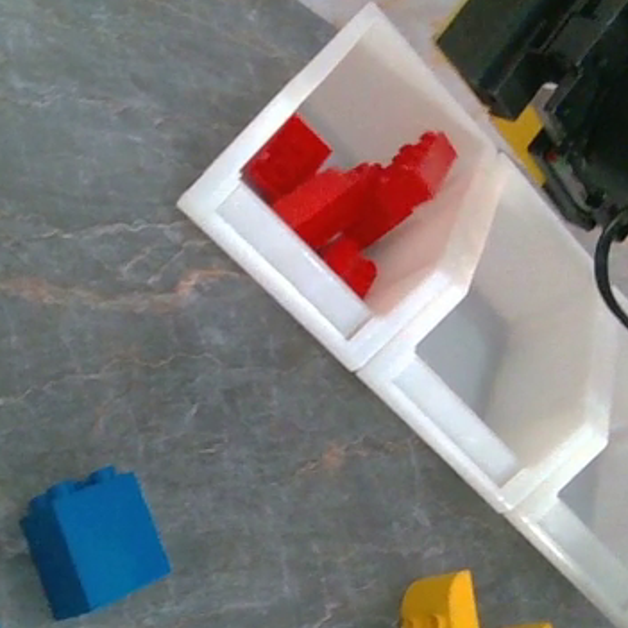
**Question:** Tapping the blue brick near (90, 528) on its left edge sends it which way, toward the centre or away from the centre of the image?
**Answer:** toward the centre

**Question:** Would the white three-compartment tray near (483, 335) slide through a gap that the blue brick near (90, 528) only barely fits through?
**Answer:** no

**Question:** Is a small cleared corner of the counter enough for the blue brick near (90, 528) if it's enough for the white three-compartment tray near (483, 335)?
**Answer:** yes

